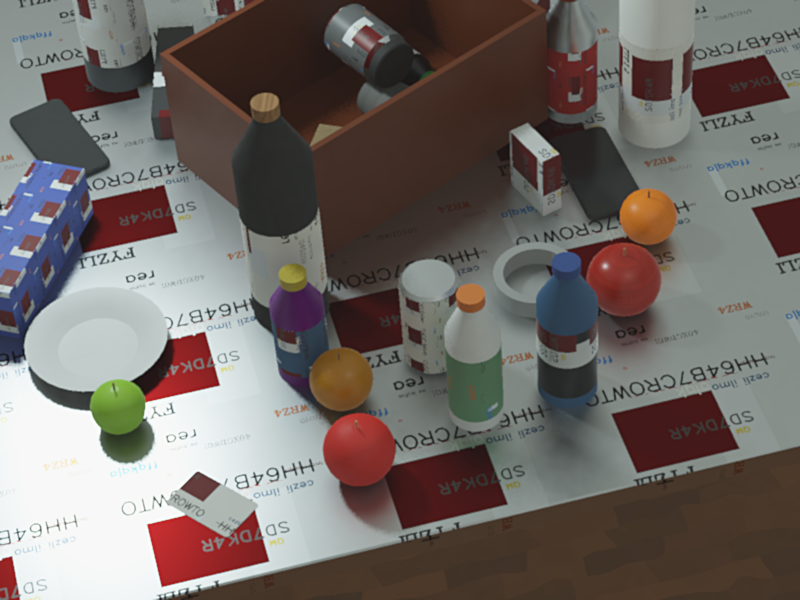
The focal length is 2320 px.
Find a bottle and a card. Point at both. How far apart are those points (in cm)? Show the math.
Bottle: at (567, 335), depth ≈ 245.5 cm
Card: at (212, 503), depth ≈ 247.1 cm
Gap in the image plane ≈ 41.8 cm
Depth gap = 247.1 − 245.5 = 1.6 cm
Straight-line distance = √(gap in the image plane² + depth gap²) = √(41.8² + 1.6²) = 41.8 cm
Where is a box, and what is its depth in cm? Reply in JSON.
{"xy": [38, 238], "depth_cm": 266.6}
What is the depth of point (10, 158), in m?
2.878
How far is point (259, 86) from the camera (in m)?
2.872
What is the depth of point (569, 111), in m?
2.848
